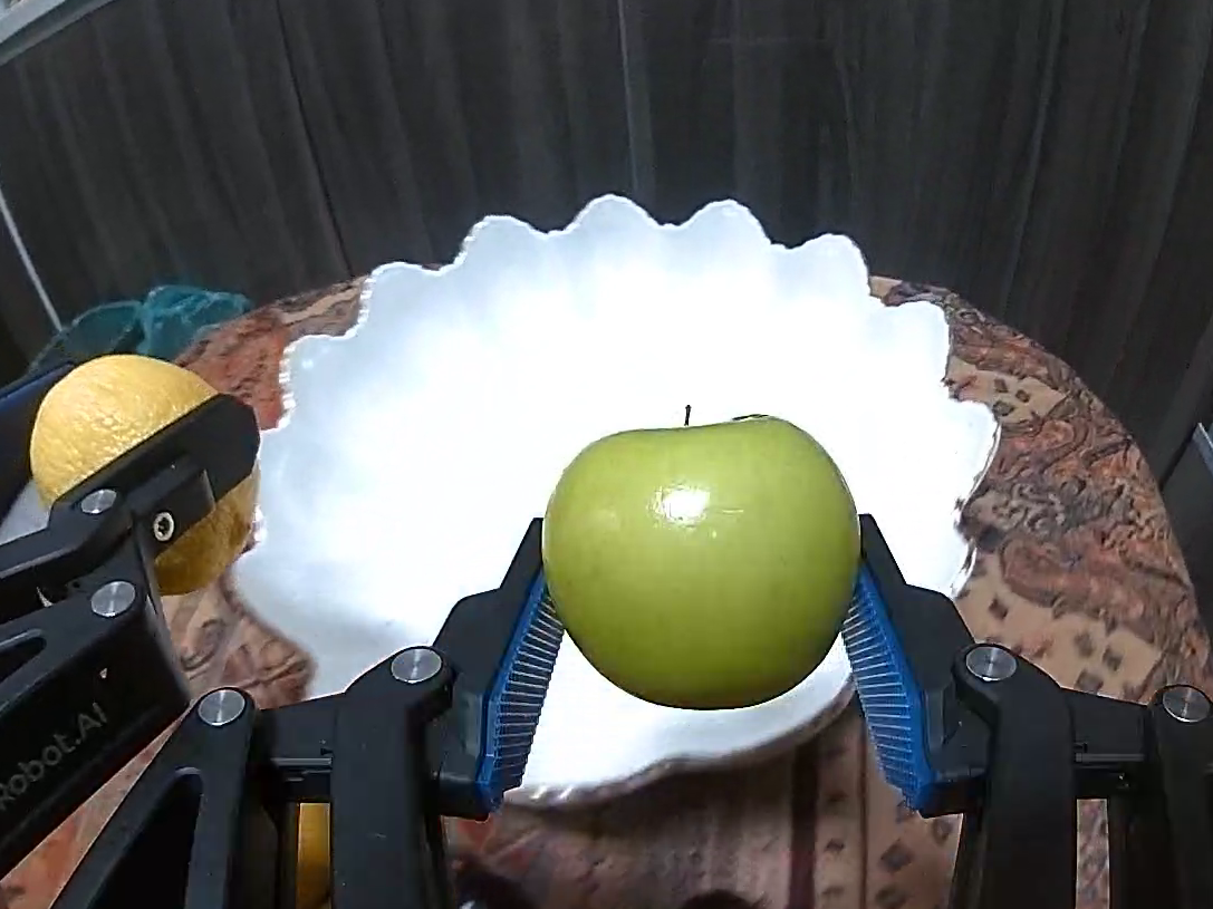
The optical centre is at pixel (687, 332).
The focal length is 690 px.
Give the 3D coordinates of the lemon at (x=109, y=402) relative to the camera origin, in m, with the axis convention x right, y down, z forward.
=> (-0.126, 0.011, 0.107)
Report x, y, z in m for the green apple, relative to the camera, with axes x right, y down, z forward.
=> (0.000, 0.026, 0.088)
